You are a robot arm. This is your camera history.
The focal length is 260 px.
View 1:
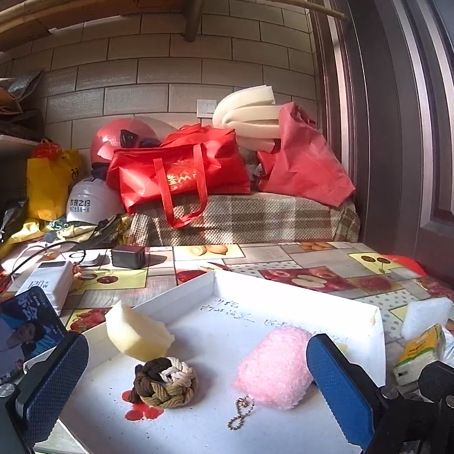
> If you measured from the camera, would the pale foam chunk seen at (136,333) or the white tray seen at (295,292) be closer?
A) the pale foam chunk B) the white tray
A
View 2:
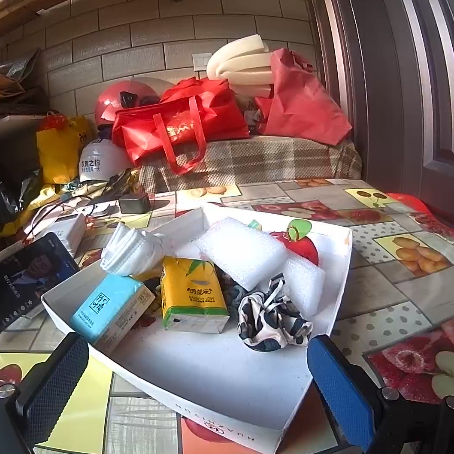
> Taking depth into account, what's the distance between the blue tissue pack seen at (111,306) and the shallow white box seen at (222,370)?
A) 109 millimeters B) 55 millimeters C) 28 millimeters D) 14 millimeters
A
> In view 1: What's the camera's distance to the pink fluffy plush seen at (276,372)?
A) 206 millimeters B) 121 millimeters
A
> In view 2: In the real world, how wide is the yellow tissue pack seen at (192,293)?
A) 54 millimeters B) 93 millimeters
A
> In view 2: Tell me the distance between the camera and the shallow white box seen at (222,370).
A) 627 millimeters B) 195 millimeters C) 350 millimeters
B
